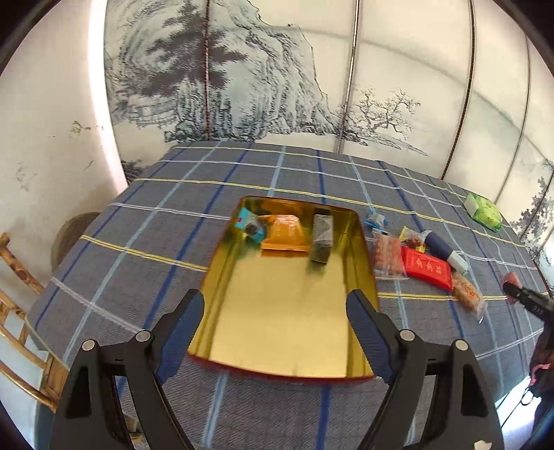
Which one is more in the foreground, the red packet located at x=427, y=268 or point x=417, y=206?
The red packet located at x=427, y=268.
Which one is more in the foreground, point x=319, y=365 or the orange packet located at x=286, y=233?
Point x=319, y=365.
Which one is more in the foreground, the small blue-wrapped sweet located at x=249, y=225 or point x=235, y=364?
Point x=235, y=364.
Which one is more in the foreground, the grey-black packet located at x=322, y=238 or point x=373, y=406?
Point x=373, y=406.
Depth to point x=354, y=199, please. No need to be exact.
42 centimetres or so.
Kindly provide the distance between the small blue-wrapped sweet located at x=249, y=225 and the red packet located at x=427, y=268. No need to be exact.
It's about 29 centimetres.
